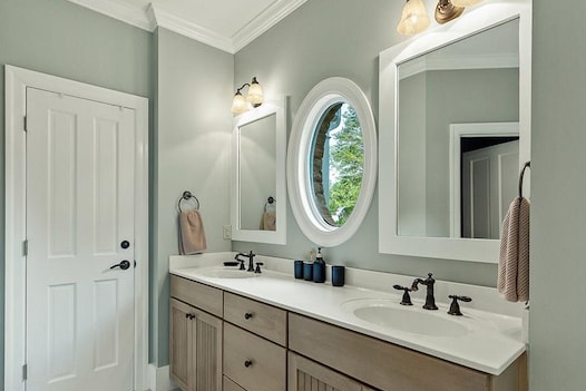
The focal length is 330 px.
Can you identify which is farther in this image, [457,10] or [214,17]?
[214,17]

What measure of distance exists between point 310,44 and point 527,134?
142cm

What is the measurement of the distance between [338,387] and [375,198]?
37.5 inches

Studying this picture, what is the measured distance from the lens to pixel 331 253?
6.56 feet

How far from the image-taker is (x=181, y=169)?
250 centimetres

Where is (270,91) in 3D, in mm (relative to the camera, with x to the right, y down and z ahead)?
(-175, -766, 2498)

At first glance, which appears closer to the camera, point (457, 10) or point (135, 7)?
point (457, 10)

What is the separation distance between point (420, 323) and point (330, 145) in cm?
116

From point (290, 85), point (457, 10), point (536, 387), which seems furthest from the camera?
point (290, 85)

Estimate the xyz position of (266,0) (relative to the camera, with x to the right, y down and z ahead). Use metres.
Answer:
(-0.19, -1.35, 2.37)

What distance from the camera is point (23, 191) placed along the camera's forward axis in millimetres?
1915

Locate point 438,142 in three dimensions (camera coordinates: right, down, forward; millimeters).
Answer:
(677, -247, 1602)

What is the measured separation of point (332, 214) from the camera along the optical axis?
208 centimetres

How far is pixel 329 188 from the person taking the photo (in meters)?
2.11

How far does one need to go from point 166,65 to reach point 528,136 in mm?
2305

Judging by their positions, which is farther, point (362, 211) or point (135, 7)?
point (135, 7)

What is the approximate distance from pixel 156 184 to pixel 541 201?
7.28ft

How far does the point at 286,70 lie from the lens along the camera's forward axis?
7.79ft

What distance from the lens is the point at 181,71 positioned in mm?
2554

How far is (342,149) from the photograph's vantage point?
2.05m

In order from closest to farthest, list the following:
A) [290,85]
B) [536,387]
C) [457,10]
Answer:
[536,387]
[457,10]
[290,85]

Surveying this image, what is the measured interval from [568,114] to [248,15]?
2.22 metres

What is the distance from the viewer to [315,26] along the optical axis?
7.18 ft
